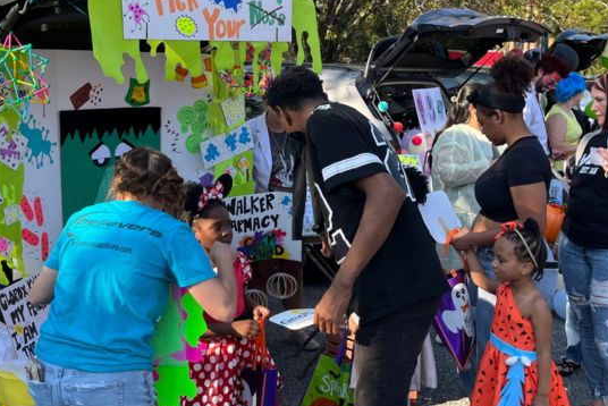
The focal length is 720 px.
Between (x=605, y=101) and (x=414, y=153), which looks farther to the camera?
(x=414, y=153)

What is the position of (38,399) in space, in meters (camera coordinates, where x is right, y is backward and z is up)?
(-0.89, -2.39, -0.65)

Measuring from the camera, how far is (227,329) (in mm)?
3015

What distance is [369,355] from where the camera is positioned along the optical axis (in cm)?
260

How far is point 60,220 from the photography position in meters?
4.06

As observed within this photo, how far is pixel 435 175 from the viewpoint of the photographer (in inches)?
175

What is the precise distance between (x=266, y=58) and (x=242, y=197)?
0.95m

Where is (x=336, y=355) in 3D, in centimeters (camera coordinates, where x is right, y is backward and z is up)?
(15, -332, -71)

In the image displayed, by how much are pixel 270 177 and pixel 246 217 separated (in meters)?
0.49

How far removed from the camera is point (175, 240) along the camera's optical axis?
239cm

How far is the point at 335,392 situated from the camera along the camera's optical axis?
3.34 m

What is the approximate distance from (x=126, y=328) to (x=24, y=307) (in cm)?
143

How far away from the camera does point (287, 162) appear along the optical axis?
17.8ft

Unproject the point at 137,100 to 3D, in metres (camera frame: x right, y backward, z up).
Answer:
(-1.04, -4.53, 0.64)

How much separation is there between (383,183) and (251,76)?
2.83 metres

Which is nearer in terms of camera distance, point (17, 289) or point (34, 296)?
point (34, 296)

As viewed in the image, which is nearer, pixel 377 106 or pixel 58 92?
pixel 58 92

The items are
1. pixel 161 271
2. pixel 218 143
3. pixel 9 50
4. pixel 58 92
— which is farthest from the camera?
pixel 218 143

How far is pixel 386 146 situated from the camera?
262 cm

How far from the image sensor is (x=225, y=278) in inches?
111

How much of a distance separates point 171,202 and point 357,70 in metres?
3.74

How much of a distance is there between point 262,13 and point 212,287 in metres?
2.25

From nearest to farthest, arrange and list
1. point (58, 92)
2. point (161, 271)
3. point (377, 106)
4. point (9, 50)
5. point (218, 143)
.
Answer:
point (161, 271), point (9, 50), point (58, 92), point (218, 143), point (377, 106)
